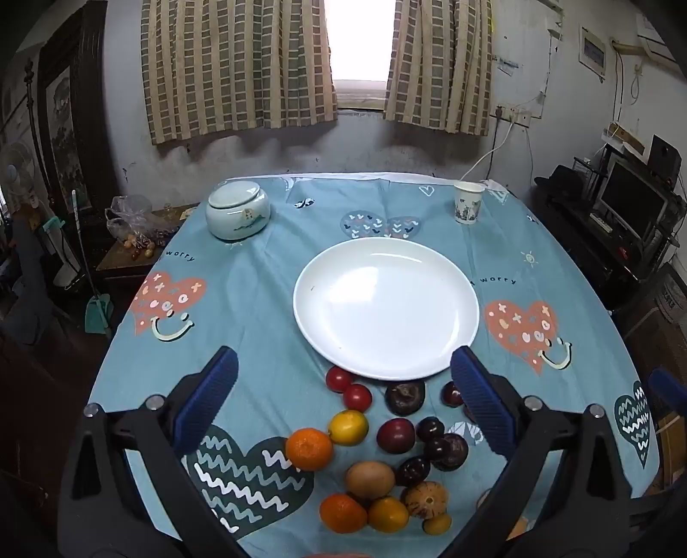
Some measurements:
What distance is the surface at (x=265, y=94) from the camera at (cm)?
Depth: 78.1 cm.
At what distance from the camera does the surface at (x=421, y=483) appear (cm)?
It's roughly 18.1 cm from the lens.
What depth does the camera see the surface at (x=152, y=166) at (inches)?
41.1 in, roughly.
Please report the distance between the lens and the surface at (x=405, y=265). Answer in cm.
I'd say 42.3 cm.
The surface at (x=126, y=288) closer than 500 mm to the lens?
No
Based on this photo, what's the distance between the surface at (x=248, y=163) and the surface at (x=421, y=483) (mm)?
That's roughly 1271 mm.
